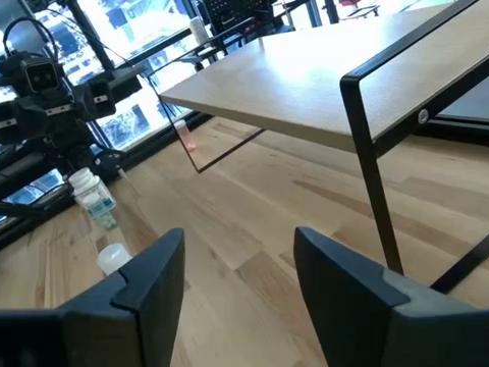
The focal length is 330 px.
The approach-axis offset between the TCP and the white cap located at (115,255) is 20.6 cm.
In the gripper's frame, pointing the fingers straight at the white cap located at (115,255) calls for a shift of 11.6 cm to the left and 13.8 cm down.
